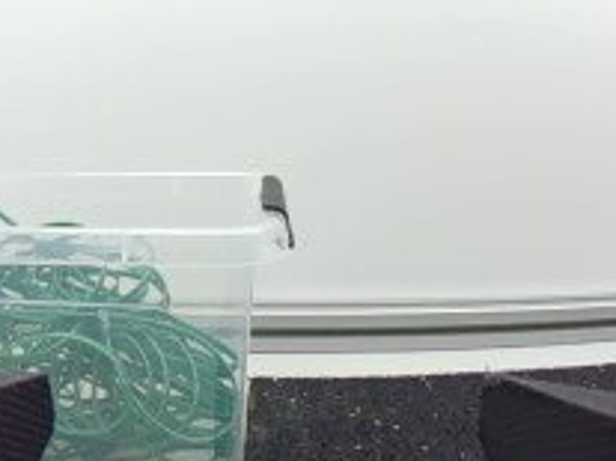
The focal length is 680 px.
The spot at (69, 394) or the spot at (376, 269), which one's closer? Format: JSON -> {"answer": "spot at (69, 394)"}
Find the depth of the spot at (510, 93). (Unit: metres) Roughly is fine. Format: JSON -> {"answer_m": 0.62}
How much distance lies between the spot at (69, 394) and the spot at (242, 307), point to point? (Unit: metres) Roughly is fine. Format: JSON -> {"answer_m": 0.10}
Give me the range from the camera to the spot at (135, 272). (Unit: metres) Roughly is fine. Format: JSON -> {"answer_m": 0.30}
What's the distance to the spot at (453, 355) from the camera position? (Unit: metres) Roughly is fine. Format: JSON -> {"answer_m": 0.60}
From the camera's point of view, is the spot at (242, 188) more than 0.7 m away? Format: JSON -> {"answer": false}
